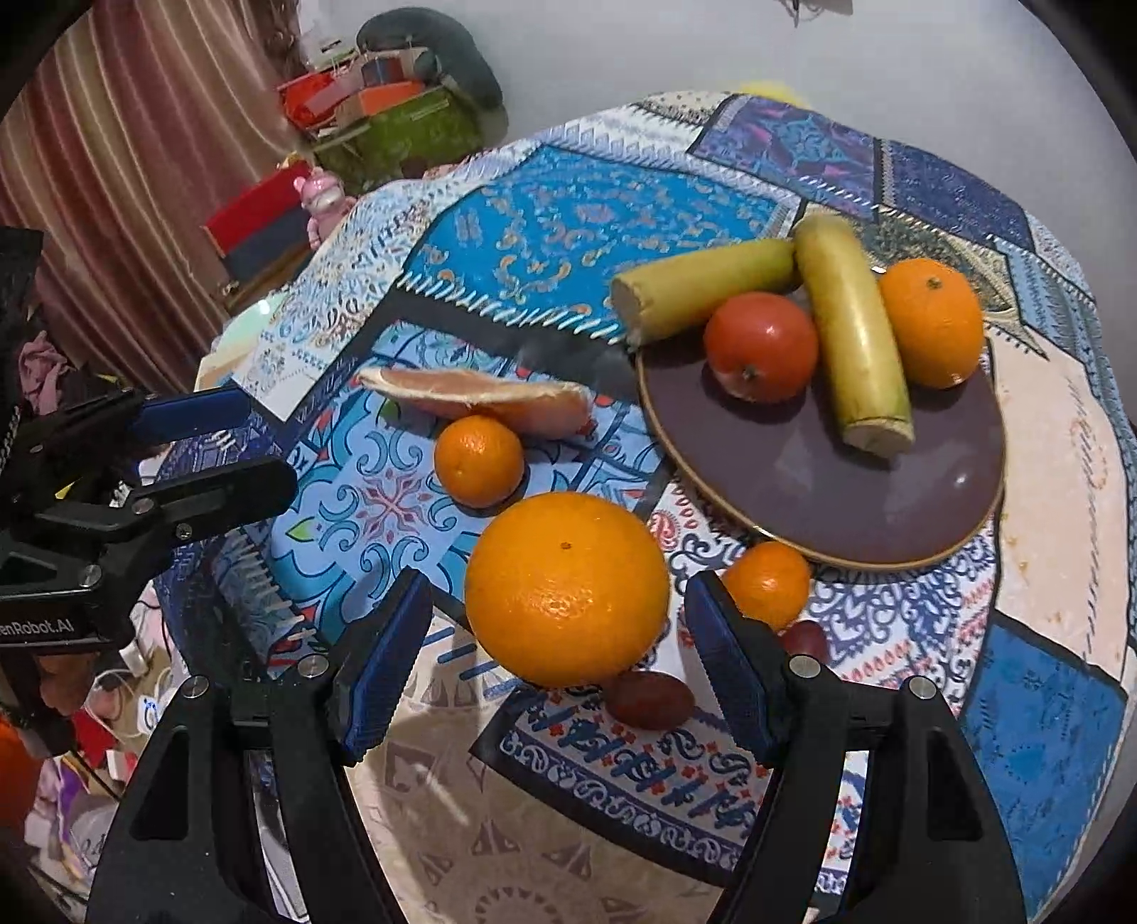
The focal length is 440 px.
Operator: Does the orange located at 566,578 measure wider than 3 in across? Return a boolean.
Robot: false
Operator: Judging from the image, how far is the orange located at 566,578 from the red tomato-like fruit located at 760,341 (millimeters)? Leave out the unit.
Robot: 118
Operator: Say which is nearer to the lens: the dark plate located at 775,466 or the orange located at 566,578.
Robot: orange
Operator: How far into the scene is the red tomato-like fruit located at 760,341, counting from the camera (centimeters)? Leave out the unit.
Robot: 15.4
